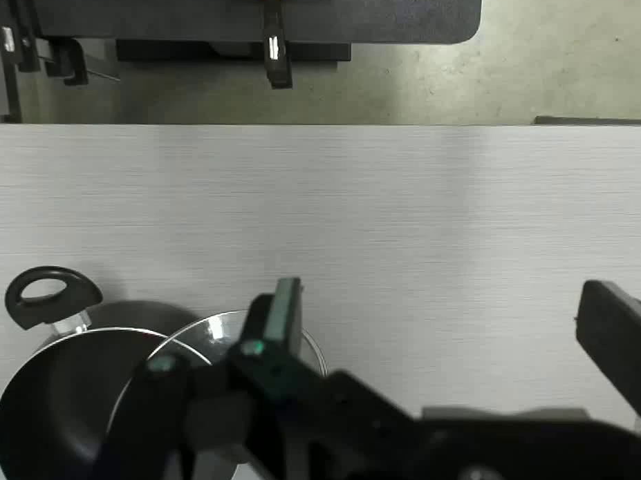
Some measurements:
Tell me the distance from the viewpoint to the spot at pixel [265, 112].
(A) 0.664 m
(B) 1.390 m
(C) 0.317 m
(B)
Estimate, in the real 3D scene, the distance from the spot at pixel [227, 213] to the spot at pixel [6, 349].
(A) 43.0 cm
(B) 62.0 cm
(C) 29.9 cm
(C)
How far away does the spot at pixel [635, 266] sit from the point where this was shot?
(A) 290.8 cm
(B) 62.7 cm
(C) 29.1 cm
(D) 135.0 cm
(B)
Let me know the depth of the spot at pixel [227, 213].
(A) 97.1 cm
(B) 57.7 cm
(B)
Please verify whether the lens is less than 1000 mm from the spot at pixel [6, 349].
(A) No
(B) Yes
(B)
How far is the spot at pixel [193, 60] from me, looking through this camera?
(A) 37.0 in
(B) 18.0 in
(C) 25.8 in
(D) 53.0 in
(D)
